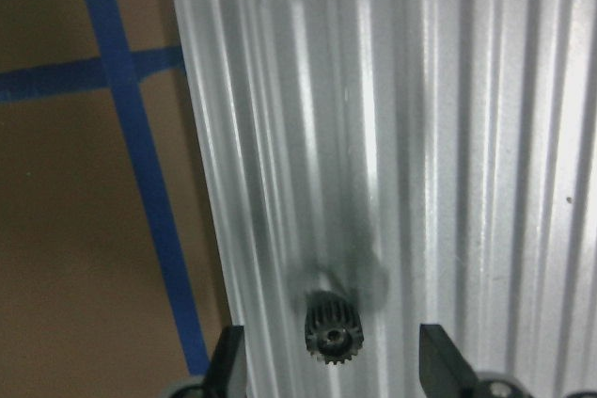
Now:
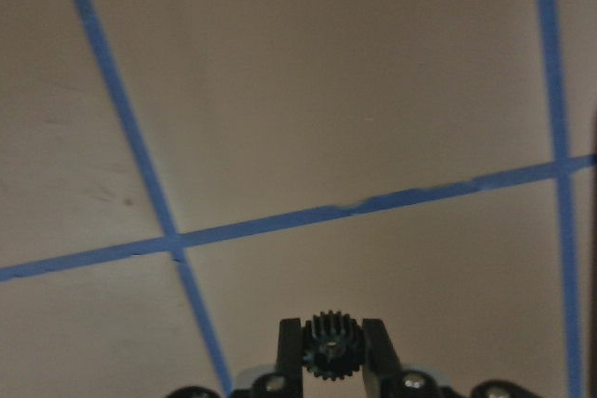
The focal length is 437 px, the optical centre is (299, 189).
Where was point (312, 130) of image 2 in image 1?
out of view
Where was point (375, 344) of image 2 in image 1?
on the gripper
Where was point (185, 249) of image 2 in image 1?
out of view
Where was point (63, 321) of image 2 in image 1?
out of view
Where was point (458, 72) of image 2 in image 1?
out of view
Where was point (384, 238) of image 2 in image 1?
out of view
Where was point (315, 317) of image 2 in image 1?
on the gripper
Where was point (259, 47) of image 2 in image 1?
out of view
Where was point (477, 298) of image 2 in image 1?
out of view
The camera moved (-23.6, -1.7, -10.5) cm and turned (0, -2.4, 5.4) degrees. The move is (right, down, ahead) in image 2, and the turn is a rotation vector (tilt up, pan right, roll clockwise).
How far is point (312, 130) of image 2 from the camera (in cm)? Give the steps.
In image 1: out of view, so can't triangulate
Depth by eye: about 25.5 cm
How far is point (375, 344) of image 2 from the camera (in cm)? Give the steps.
In image 1: it moves with the camera, so can't triangulate
Depth by eye: about 13.1 cm
